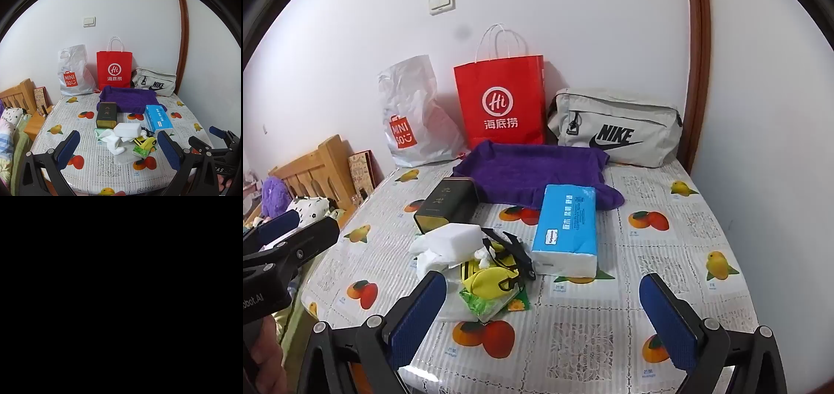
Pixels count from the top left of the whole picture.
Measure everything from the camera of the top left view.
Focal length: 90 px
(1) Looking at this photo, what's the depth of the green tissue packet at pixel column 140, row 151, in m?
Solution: 0.273 m from the camera.
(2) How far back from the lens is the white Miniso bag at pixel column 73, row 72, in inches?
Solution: Somewhere near 18.2 in.
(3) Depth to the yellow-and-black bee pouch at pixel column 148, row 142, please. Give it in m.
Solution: Depth: 0.267 m.
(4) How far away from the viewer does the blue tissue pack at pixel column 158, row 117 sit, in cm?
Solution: About 36.5 cm from the camera.
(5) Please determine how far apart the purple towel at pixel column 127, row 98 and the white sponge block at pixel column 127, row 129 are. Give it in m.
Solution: It's about 0.333 m.
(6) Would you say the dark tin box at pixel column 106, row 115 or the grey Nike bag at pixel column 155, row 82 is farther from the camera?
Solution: The grey Nike bag is deeper.
